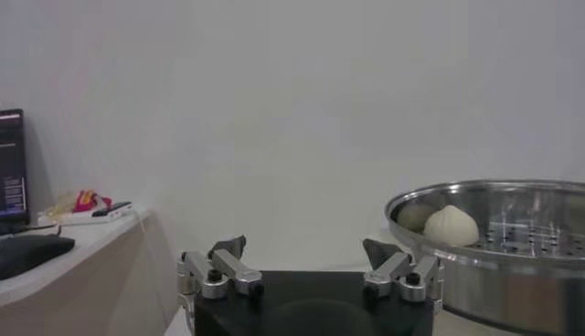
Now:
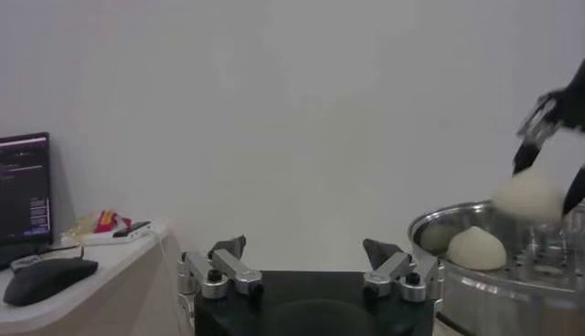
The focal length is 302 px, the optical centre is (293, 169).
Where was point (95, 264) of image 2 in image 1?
[72, 241]
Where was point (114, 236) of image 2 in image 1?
[93, 215]
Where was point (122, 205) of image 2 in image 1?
[101, 185]
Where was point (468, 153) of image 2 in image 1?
[448, 137]
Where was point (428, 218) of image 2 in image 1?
[406, 197]
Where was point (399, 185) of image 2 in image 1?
[381, 167]
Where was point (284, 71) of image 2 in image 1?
[268, 50]
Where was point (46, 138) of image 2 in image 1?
[19, 115]
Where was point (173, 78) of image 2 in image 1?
[153, 54]
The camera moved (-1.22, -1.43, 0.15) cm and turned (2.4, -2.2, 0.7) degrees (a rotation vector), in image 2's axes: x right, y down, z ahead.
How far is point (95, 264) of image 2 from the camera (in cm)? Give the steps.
Match in image 1: (72, 241)
Lens distortion: small
Corrected for the turn = (72, 241) rotated by (-2.4, 2.2, -0.7) degrees = (88, 255)
Parallax in y = 255 - 264 = -9 px, too small to triangulate
Depth by eye ≈ 47.0 cm
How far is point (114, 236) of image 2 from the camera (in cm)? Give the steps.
Match in image 1: (93, 215)
Lens distortion: small
Corrected for the turn = (93, 215) rotated by (-2.4, 2.2, -0.7) degrees = (109, 229)
Parallax in y = 229 - 236 = -7 px, too small to triangulate
Depth by eye ≈ 61.5 cm
